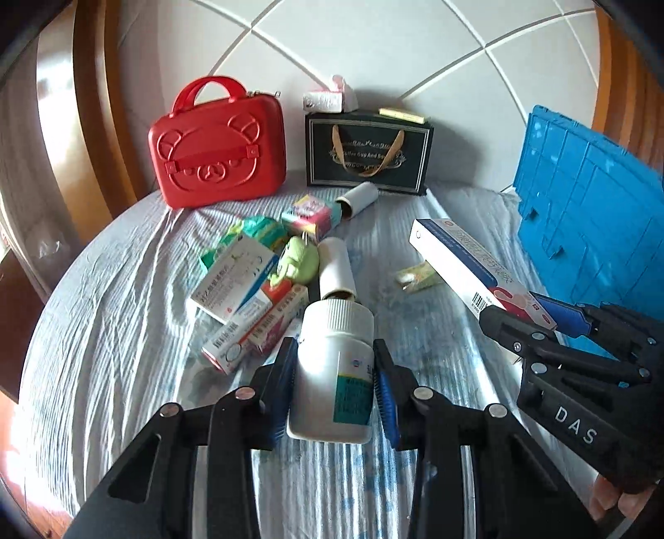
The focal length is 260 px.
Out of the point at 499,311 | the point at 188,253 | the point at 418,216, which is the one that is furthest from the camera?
the point at 418,216

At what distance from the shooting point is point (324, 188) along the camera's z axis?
22.81 inches

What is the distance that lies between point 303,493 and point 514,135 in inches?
35.62

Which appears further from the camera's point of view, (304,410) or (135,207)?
(135,207)

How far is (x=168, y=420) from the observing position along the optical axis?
56 mm

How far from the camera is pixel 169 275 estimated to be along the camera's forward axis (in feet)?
1.237

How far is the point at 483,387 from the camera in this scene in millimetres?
246

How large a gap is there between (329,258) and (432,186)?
44.8 cm

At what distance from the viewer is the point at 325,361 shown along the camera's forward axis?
0.093 m

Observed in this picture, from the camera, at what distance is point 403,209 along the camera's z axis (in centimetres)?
51.8

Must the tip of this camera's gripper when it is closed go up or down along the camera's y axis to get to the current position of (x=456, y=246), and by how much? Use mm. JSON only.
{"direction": "up", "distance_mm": 59}

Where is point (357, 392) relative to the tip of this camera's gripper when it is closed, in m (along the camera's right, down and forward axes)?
(0.010, 0.007, -0.043)

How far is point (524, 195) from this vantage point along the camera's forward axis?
0.376 meters

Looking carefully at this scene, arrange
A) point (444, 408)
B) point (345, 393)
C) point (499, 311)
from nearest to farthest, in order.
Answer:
point (444, 408), point (345, 393), point (499, 311)

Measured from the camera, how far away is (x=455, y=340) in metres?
0.297

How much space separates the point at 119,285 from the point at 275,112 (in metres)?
0.447

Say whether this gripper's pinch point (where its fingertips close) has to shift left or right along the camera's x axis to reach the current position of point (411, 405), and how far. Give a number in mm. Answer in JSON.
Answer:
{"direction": "right", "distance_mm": 26}

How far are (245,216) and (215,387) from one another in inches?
14.00

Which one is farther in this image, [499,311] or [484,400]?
[484,400]

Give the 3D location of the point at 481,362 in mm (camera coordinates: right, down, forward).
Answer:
(186, 102, 264)

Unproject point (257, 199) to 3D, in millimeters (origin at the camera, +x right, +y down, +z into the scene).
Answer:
(-169, -184, 545)

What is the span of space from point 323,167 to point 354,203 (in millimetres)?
153

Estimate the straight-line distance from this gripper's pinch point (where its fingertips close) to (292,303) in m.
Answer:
0.183

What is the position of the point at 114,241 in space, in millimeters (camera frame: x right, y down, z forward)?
(-535, -97, 456)

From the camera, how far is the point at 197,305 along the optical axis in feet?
0.955

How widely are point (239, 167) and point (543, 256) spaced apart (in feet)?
2.033
